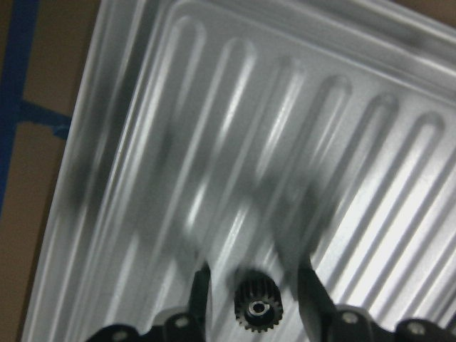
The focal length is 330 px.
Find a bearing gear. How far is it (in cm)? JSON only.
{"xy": [258, 309], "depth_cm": 14.8}
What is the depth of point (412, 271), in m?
0.150
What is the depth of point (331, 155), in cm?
13.7
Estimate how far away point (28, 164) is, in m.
0.143
